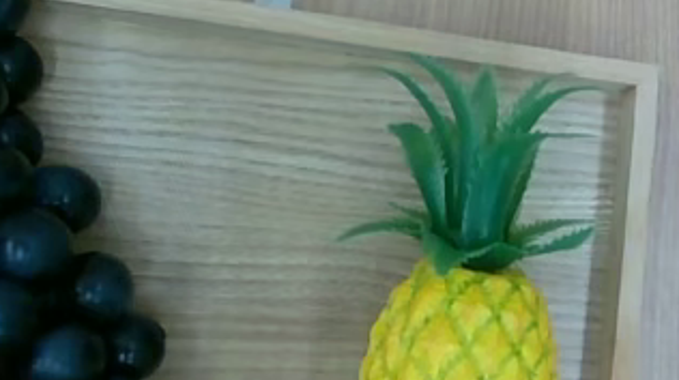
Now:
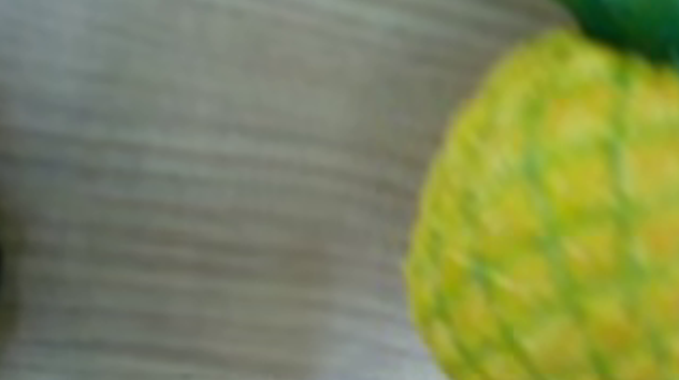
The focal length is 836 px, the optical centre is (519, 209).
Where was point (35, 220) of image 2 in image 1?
[180, 316]
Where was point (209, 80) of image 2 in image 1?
[279, 222]
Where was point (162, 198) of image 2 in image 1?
[254, 295]
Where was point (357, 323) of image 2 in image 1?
hidden
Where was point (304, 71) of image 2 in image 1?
[334, 211]
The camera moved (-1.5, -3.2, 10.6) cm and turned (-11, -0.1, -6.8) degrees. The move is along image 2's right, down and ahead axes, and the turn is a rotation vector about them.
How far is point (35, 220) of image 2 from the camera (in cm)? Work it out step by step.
Same point in image 1: (180, 316)
Lens distortion: small
Without the rotation = (180, 316) rotated by (11, 0.1, 6.8) degrees = (181, 114)
Parallax in x = 181 - 35 = 146 px
Pixels from centre = 181 - 519 = -338 px
Depth = (focal length * move right - pixels from centre * move ahead) / parallax = (836 * (-1.5) - (-338) * 10.6) / 146 = (-1254 - (-3582.8)) / 146 = 2328.8 / 146 = 16.0 cm
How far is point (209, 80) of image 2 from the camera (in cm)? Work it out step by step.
Same point in image 1: (279, 222)
Lens distortion: small
Without the rotation = (279, 222) rotated by (11, 0.1, 6.8) degrees = (286, 31)
Parallax in x = 286 - 209 = 77 px
Pixels from centre = 286 - 519 = -233 px
Depth = (focal length * move right - pixels from centre * move ahead) / parallax = (836 * (-1.5) - (-233) * 10.6) / 77 = (-1254 - (-2469.8)) / 77 = 1215.8 / 77 = 15.8 cm
